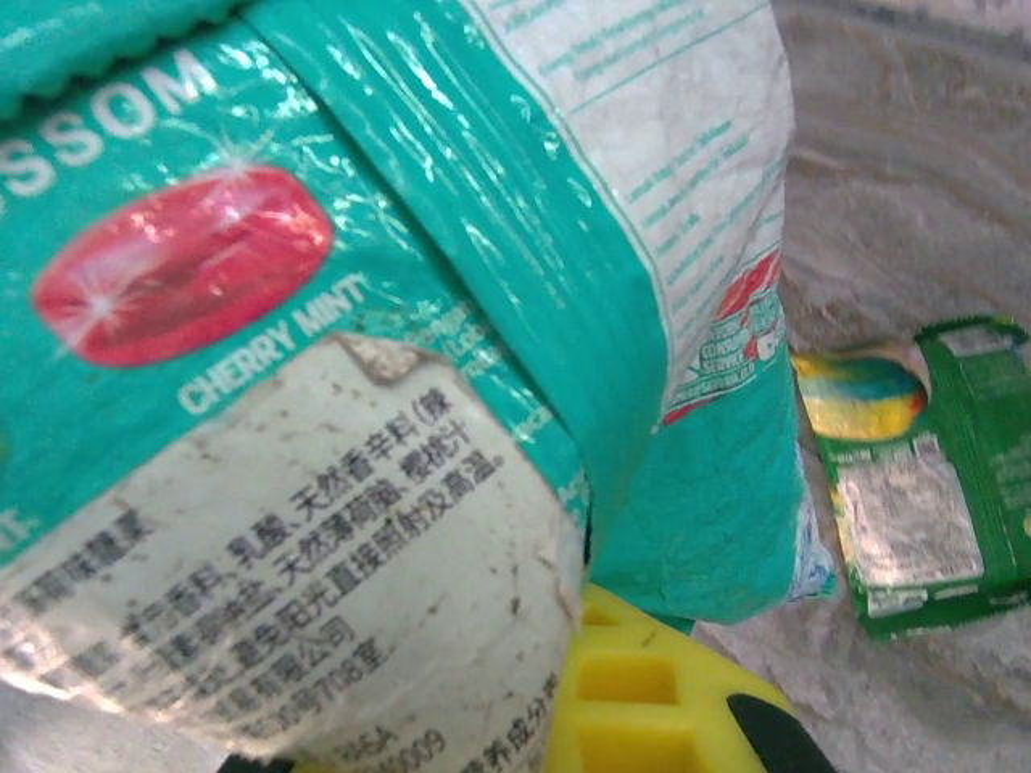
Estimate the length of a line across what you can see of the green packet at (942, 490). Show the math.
Actual span ≈ 13.0 cm
Edge pixels: (916, 370), (971, 618)
Span in the image = √((971 - 916)² + (618 - 370)²) = 254 px
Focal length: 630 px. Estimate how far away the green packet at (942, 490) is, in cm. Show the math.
Depth = focal length × actual span / span in the image = 630 × 13.0 / 254 = 32.2 cm
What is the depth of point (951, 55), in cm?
41.9
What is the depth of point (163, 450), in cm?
4.4
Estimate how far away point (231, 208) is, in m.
0.047
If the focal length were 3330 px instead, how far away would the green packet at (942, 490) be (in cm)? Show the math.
Depth = focal length × actual span / span in the image = 3330 × 13.0 / 254 = 170.4 cm
